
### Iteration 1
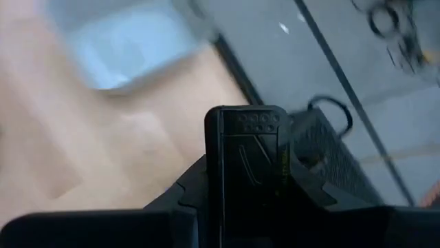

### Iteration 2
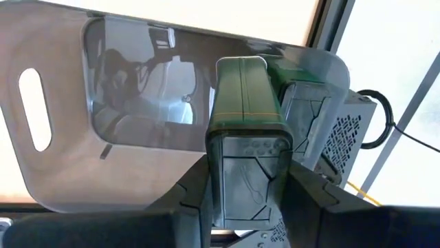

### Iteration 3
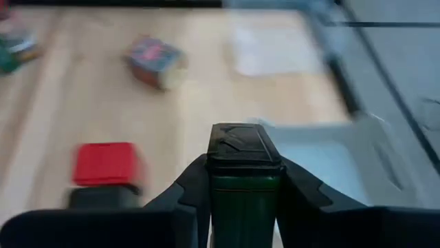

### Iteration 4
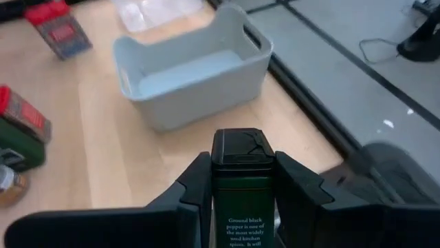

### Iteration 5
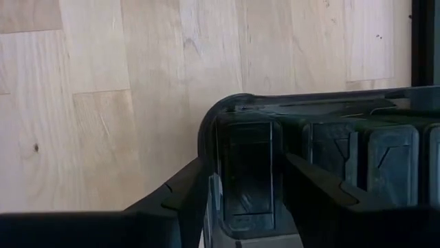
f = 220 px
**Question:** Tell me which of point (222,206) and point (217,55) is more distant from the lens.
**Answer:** point (217,55)

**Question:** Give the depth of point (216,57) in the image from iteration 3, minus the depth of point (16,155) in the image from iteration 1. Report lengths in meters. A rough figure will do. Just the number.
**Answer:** 0.13

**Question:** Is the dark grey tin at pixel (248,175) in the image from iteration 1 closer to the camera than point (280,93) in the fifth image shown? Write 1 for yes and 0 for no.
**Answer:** 1

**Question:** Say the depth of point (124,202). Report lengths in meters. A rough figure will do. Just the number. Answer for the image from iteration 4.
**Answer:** 0.26

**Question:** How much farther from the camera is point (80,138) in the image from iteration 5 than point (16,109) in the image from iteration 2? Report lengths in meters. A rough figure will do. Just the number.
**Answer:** 0.06

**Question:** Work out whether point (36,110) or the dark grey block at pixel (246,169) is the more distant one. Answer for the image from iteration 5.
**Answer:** point (36,110)

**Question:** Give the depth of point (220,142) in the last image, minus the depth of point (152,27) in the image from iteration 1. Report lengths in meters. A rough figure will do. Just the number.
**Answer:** -0.27

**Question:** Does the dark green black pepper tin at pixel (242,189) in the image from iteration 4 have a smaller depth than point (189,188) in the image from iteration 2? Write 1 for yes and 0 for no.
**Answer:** 0

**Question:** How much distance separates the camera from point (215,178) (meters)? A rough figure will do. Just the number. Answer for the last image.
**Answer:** 0.11

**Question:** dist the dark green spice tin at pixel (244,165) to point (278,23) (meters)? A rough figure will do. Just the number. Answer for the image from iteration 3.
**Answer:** 0.51

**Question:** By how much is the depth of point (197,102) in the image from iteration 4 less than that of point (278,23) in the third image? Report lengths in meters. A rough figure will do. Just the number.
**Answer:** 0.22

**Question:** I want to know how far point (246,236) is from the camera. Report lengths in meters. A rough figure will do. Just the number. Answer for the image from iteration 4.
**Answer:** 0.10

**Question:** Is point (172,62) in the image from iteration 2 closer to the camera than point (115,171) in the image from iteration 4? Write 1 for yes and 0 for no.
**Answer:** 1

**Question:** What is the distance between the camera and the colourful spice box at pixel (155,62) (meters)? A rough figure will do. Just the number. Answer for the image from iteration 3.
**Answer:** 0.36

